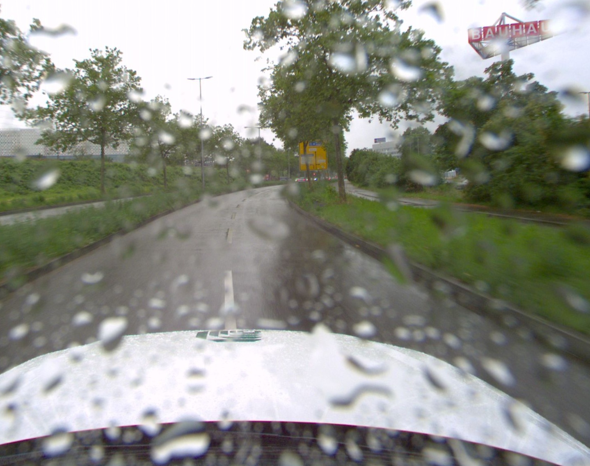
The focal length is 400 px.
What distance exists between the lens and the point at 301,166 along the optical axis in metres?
42.0

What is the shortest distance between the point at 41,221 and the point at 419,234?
26.2ft

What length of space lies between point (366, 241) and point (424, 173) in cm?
2232

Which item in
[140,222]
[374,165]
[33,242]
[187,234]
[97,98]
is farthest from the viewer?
[374,165]

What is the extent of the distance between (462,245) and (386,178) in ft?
98.8

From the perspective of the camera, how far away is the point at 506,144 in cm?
1888

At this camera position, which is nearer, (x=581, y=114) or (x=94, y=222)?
(x=94, y=222)

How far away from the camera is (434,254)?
6.57m

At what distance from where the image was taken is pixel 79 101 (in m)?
28.3

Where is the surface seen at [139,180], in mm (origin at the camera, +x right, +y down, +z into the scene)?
(-29247, -9587, 70044)

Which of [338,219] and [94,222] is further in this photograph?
[338,219]

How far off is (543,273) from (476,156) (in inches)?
599

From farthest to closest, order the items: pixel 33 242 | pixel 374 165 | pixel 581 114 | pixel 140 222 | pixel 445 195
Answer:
1. pixel 374 165
2. pixel 445 195
3. pixel 581 114
4. pixel 140 222
5. pixel 33 242

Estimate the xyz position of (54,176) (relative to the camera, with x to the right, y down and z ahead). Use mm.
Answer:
(-33550, -7542, 49916)

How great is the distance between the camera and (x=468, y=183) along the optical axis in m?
21.1

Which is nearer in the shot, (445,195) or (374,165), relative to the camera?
(445,195)

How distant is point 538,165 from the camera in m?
16.7

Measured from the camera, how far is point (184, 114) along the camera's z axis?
47.4 meters

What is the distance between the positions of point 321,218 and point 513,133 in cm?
1025

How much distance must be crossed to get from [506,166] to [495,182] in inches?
29.3

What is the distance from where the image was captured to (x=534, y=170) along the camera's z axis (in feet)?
55.2

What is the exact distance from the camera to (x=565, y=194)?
1488cm

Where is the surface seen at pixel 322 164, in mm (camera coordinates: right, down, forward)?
(2555, -7068, 41777)
